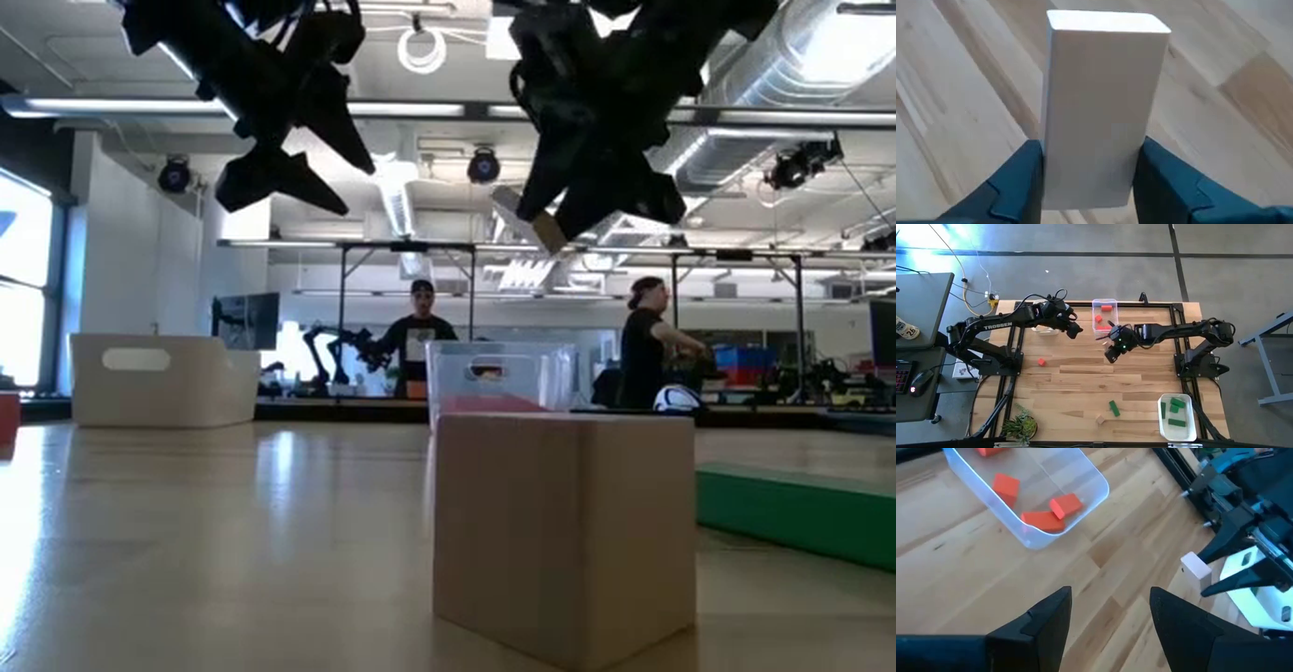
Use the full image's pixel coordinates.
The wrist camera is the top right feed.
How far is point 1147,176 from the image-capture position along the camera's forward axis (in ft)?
0.291

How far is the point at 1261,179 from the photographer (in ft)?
0.749

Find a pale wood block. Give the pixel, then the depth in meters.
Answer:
[1105, 100], 0.098 meters

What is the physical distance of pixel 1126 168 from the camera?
0.111 meters

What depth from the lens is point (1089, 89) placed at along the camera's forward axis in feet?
0.311

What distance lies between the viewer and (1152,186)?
8.5 cm

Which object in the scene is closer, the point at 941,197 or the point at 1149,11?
the point at 1149,11

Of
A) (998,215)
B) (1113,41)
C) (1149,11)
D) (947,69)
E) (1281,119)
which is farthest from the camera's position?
(947,69)

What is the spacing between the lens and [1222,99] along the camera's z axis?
0.778 feet

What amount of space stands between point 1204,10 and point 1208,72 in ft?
0.148

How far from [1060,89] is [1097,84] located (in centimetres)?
1.1

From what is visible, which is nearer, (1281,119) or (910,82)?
(1281,119)

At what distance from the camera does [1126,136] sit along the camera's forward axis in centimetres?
10.6

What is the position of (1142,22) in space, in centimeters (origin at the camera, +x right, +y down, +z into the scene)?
(1.3, -2.5, 9.5)

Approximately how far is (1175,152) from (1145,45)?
164mm

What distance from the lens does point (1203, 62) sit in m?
0.242

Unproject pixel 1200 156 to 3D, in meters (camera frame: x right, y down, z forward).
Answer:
(0.072, 0.030, 0.238)

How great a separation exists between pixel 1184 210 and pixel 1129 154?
0.101 feet
